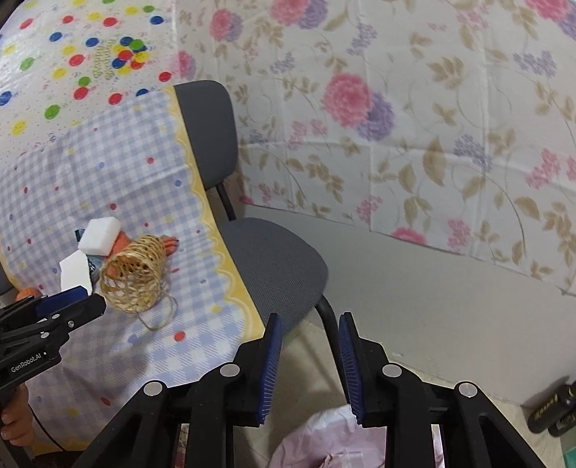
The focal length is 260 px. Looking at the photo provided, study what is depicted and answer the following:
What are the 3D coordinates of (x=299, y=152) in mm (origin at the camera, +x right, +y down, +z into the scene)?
(24, -192, 582)

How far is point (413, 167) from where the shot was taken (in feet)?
1.365

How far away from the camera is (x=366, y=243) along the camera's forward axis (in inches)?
22.12

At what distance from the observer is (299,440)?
0.950ft

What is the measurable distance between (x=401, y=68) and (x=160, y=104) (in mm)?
506

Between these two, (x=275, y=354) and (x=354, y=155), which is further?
(x=354, y=155)

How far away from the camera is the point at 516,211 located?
30.5 cm

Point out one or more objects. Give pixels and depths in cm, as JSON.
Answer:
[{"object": "floral wall covering", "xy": [430, 120], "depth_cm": 35.7}]

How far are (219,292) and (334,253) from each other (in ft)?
1.251

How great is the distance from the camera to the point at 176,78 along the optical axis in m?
0.737

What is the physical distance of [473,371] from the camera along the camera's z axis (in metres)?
0.467

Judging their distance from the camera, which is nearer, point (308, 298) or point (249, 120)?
point (308, 298)

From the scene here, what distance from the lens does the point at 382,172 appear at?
18.26 inches

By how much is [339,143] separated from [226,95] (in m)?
0.298

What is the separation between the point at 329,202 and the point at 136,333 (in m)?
0.473

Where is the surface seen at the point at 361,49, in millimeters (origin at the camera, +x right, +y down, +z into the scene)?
(125, -348, 372)

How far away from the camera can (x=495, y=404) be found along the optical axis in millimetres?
417
